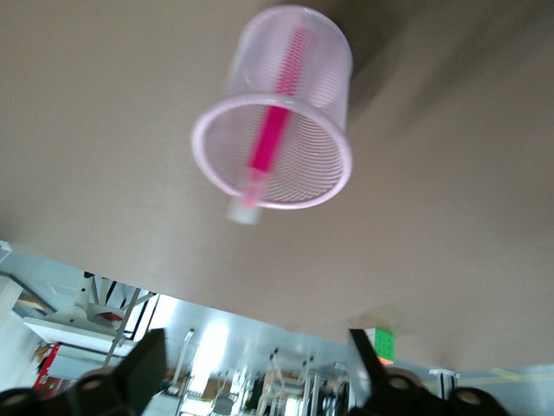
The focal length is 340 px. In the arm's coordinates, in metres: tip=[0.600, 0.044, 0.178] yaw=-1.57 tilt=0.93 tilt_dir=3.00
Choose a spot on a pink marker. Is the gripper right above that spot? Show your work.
Pink marker: pixel (270, 146)
Going straight down, the gripper lands at: (294, 158)
Offset right in the image ≈ -0.013 m
Offset up in the image ≈ 0.021 m
Image right, in the arm's axes = (cos(yaw), sin(yaw)) = (cos(-1.57), sin(-1.57)) = (0.001, -1.000)
Image up, in the arm's axes = (-sin(yaw), cos(yaw)) = (1.000, 0.001)
Move = offset right × image right + offset up × image up = -0.013 × (0.001, -1.000) + 0.021 × (1.000, 0.001) = (0.021, 0.013) m
New position = tip + move = (0.600, 0.044) + (0.021, 0.013) = (0.621, 0.057) m
Length of the move = √(0.021² + 0.013²) = 0.025 m
Lined up (within 0.02 m)? 0.025 ≥ 0.02, so no
